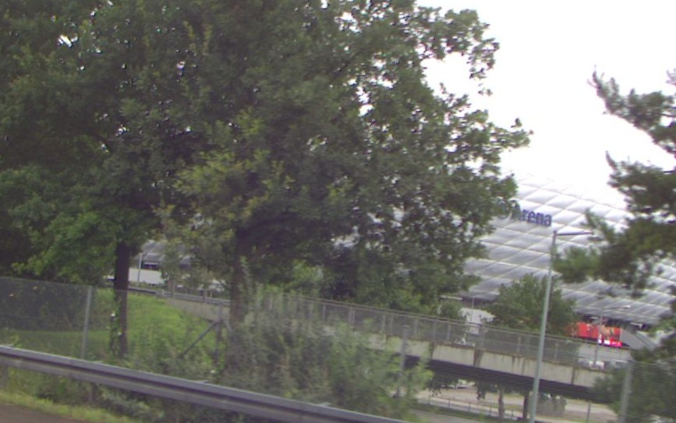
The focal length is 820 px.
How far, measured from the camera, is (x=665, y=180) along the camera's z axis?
12341mm

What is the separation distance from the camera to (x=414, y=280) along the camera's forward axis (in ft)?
47.0

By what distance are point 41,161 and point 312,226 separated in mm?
8012

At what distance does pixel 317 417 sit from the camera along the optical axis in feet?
33.7

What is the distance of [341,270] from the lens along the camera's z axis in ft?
55.6

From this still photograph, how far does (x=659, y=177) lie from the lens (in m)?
12.3

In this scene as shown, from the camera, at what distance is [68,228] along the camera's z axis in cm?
1608

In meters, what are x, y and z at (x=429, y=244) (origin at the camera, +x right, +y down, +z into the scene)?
(1.61, 0.58, 14.95)

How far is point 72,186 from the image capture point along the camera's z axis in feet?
58.2

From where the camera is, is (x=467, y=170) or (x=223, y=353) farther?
(x=467, y=170)

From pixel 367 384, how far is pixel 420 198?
165 inches

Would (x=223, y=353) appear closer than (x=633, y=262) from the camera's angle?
Yes

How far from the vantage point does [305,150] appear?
15875 millimetres

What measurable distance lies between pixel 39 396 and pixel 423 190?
702 cm

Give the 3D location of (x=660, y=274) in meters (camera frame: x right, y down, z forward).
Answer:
(5.74, 1.13, 15.34)

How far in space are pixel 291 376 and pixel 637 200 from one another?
233 inches

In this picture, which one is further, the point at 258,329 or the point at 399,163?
the point at 399,163

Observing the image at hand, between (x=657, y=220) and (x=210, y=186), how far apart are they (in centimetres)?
734

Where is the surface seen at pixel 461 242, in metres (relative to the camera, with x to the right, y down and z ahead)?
(2.14, 0.54, 14.80)

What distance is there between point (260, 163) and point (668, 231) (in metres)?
6.49

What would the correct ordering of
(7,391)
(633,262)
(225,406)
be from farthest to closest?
(633,262)
(7,391)
(225,406)

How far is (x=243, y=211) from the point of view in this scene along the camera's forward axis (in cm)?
1419

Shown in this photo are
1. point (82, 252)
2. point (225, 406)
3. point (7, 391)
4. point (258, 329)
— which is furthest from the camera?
point (82, 252)
